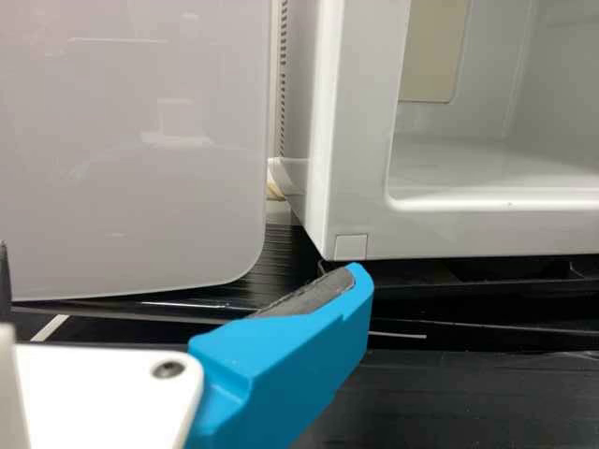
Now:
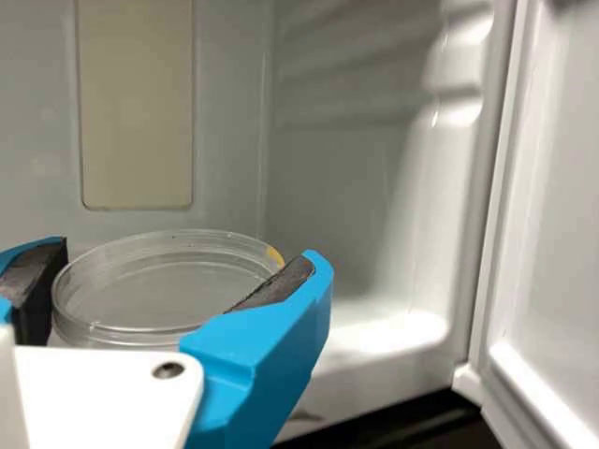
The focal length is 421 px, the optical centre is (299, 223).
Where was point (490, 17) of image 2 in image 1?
out of view
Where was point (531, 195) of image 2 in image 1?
out of view
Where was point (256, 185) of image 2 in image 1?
[511, 83]
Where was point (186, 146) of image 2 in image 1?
[457, 45]
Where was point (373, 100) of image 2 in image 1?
out of view
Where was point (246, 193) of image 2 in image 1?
[501, 90]
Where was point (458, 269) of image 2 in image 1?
out of view
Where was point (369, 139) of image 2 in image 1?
out of view
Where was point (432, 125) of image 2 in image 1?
out of view
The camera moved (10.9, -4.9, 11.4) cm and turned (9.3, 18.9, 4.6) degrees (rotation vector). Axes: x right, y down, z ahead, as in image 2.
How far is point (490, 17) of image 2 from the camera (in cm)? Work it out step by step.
Same point in image 1: out of view, so can't triangulate
Estimated depth ~ 22.4 cm
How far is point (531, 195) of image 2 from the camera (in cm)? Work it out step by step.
Same point in image 1: out of view, so can't triangulate
Estimated depth ~ 20.6 cm
